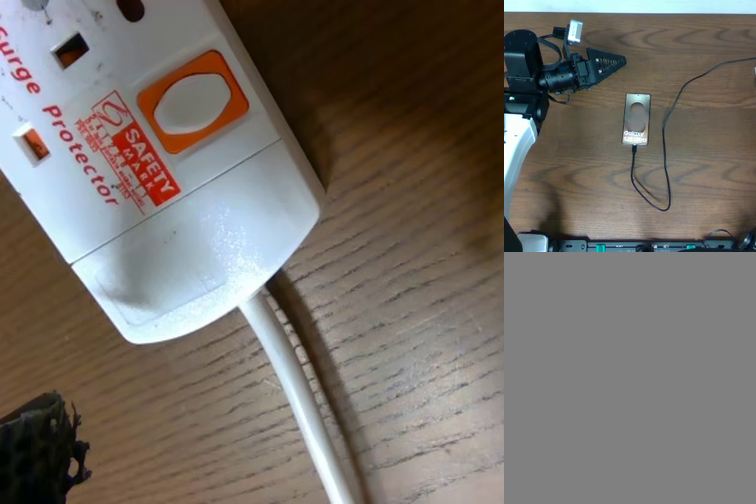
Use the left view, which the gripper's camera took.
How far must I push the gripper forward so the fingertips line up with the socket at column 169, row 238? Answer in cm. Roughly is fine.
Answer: 3 centimeters
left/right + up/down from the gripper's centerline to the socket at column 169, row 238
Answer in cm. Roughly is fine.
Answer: left by 3 centimeters, then up by 3 centimeters
